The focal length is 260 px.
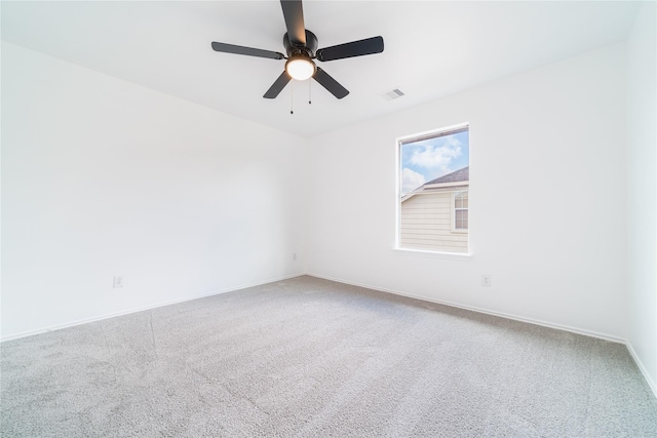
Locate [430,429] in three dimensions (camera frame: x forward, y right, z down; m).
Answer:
(1.30, 0.52, 1.07)

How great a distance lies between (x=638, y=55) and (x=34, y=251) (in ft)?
17.2

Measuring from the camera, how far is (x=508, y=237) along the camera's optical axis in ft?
8.95

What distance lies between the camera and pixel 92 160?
2656 millimetres

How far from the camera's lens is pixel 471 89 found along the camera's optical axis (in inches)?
117

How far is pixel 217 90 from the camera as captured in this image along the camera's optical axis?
3033 millimetres

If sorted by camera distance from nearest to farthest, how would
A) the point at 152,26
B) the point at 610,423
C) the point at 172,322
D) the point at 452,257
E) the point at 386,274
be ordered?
the point at 610,423
the point at 152,26
the point at 172,322
the point at 452,257
the point at 386,274

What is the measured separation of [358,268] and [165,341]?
8.73 ft

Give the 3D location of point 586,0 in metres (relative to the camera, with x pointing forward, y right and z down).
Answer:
(1.78, 1.79, -1.52)

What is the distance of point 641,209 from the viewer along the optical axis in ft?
6.10

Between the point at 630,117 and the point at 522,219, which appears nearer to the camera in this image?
the point at 630,117

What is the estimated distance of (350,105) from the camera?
11.1 ft

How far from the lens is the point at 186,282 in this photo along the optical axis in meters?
3.30

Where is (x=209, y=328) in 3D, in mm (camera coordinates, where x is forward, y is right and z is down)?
(2492, -1153, 1068)

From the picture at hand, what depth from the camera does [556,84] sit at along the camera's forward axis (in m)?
2.46

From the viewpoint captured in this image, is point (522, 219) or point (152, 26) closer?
point (152, 26)

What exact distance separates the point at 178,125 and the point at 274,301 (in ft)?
8.37

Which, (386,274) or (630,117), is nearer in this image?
(630,117)

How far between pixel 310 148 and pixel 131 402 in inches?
165

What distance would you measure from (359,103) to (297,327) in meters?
2.80

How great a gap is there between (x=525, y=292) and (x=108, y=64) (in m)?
4.79

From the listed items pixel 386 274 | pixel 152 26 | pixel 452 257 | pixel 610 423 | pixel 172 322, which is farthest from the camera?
pixel 386 274

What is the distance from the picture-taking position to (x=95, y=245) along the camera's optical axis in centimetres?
266
